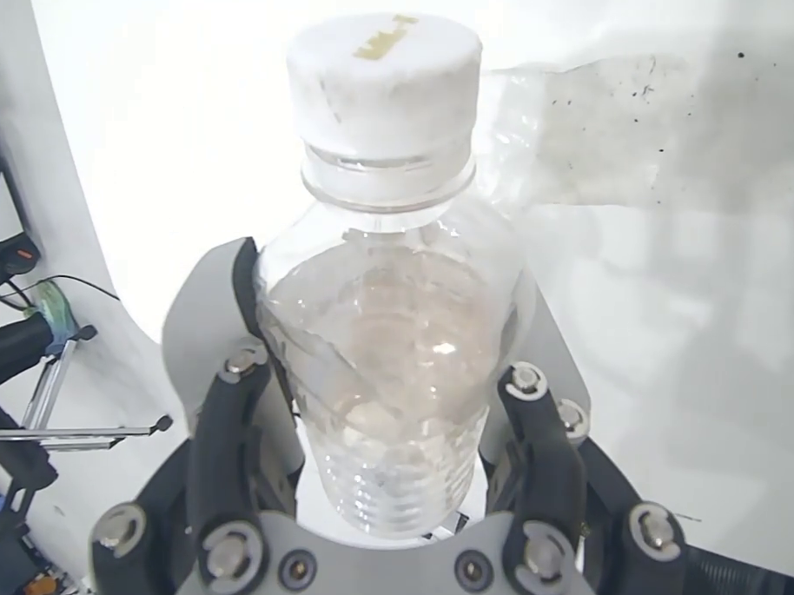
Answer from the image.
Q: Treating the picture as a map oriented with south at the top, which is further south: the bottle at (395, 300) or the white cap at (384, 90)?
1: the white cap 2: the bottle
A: 1: the white cap
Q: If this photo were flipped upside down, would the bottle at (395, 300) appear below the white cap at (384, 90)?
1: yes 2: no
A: 2: no
